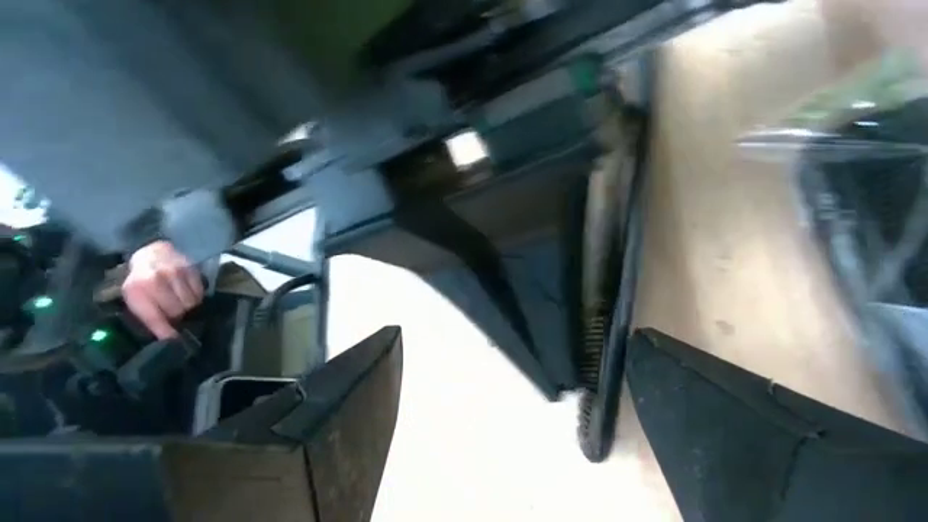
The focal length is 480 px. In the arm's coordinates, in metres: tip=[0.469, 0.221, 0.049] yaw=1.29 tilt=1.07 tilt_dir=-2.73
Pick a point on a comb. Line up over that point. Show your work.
Comb: at (602, 276)
Where the gripper would land: (597, 364)
Gap right in the picture ≈ 0.005 m
Gap up in the picture ≈ 0.023 m
Picture right, in the arm's axes = (cos(yaw), sin(yaw)) = (cos(1.29), sin(1.29)) = (0.277, 0.961)
Picture up, in the arm's axes = (-sin(yaw), cos(yaw)) = (-0.961, 0.277)
Move = gap right · picture right + gap up · picture up = 0.005 · (0.277, 0.961) + 0.023 · (-0.961, 0.277) = (-0.021, 0.011) m
New position = tip + move = (0.469, 0.221) + (-0.021, 0.011) = (0.448, 0.232) m
Distance to move = √((-0.021)² + 0.011²) = 0.024 m
Lined up before moving (within 0.02 m)? 0.024 ≥ 0.02, so no
